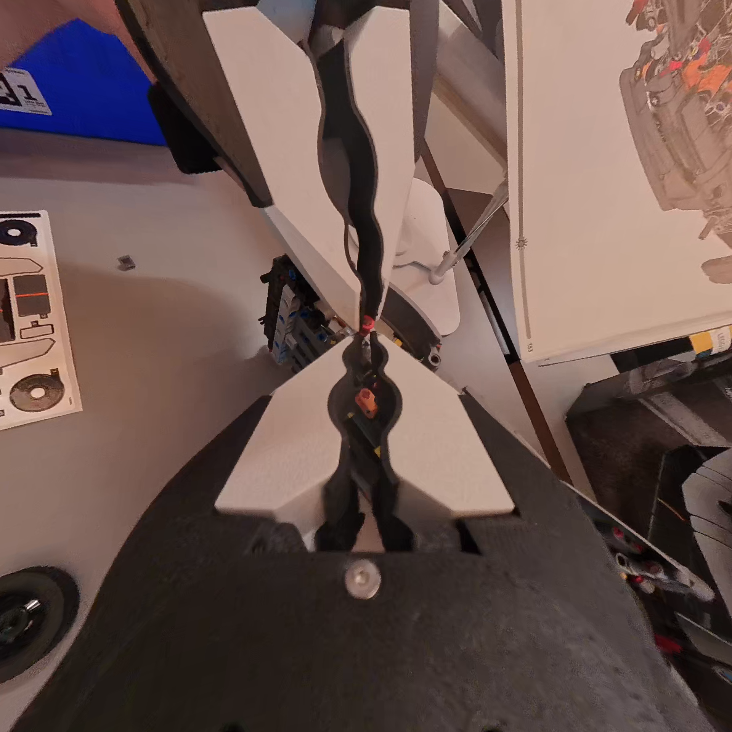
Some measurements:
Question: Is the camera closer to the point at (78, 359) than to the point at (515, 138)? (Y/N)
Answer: N

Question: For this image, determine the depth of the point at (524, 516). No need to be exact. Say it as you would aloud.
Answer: Six centimetres

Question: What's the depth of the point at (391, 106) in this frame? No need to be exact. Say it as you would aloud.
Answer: Ten centimetres

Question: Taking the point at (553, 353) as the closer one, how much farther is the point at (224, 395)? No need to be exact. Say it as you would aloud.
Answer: Five centimetres

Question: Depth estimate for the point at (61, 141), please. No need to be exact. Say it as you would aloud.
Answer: Twenty-five centimetres

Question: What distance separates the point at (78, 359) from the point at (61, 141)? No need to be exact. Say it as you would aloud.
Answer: Twenty centimetres

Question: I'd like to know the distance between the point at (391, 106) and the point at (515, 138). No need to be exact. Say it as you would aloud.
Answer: Seven centimetres

